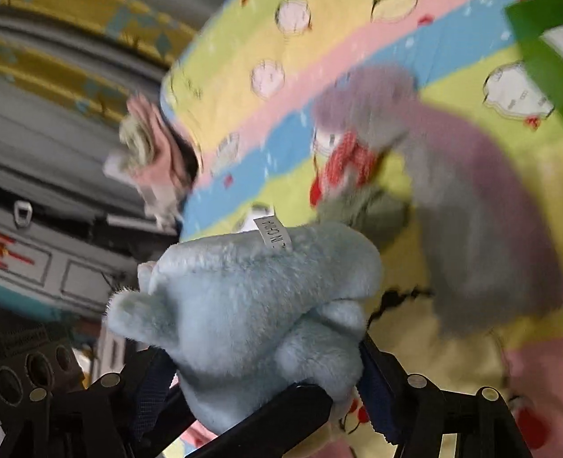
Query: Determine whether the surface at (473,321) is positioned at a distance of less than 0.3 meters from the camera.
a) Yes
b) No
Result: a) Yes
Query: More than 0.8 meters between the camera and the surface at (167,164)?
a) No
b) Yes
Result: a) No
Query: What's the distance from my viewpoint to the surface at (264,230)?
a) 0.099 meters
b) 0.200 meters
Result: a) 0.099 meters
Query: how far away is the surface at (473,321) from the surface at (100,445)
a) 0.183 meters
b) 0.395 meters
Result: a) 0.183 meters
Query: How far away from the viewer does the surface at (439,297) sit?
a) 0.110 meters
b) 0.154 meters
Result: b) 0.154 meters
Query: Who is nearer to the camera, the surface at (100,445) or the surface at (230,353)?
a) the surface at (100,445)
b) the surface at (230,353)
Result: a) the surface at (100,445)
